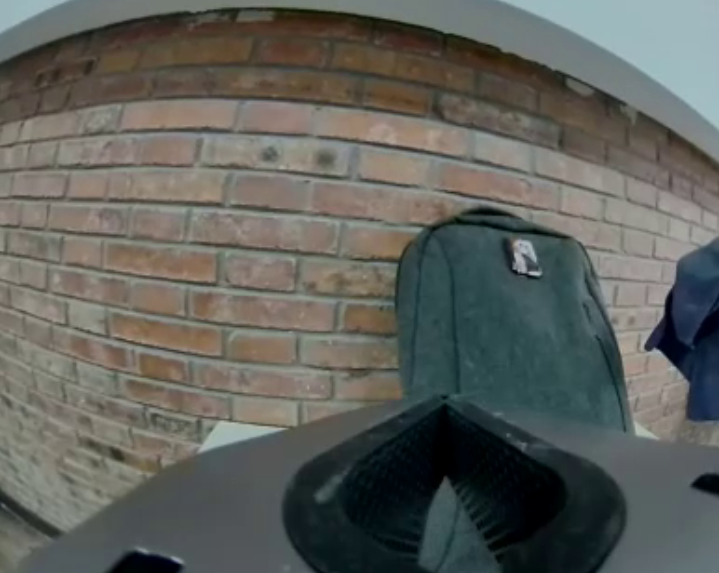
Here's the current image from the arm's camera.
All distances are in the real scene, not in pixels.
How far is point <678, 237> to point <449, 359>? 72.5 centimeters
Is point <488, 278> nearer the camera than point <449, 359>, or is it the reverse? point <449, 359>
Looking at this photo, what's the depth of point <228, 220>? 42.1 centimeters
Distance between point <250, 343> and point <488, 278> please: 37.0 centimeters
